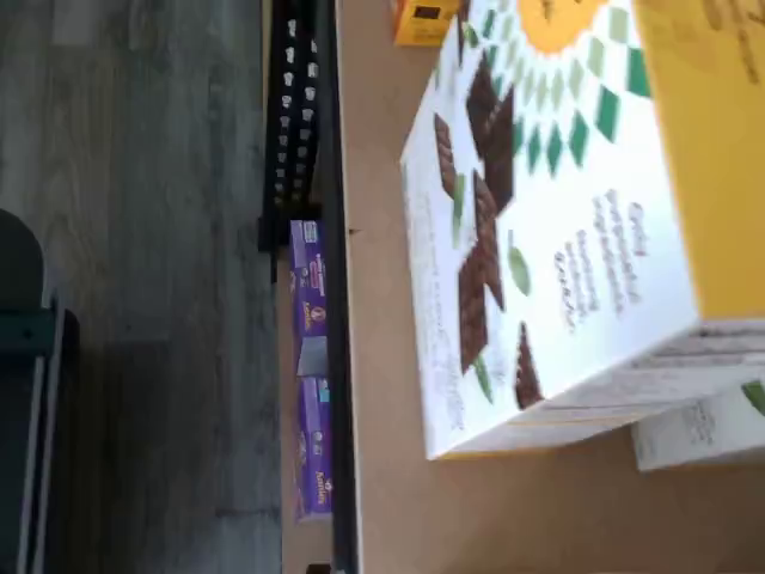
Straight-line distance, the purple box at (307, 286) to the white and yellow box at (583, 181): 64.3 centimetres.
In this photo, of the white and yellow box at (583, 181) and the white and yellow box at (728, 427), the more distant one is the white and yellow box at (728, 427).
